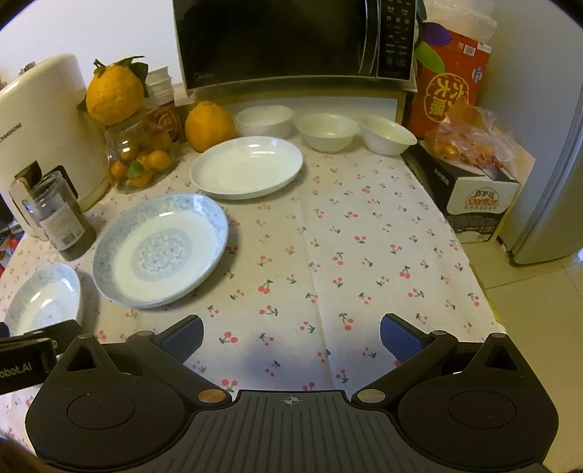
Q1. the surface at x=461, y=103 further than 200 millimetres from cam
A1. yes

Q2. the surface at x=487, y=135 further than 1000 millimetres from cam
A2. no

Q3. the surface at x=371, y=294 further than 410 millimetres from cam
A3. no

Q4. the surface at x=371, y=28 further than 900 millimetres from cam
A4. no

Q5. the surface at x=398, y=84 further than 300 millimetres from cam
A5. yes

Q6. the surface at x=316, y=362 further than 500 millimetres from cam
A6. no

